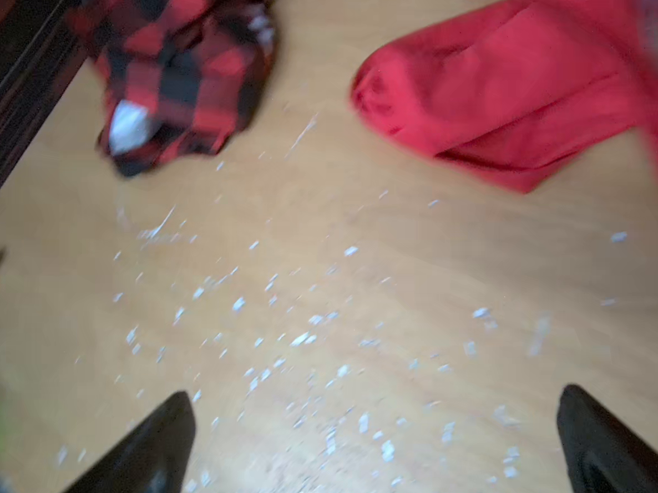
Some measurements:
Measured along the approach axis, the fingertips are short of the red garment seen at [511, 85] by 21 cm.
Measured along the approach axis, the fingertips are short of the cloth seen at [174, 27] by 36 cm.
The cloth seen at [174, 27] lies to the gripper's left.
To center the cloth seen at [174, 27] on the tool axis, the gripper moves 19 cm to the left and 6 cm up.
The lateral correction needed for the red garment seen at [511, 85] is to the right.
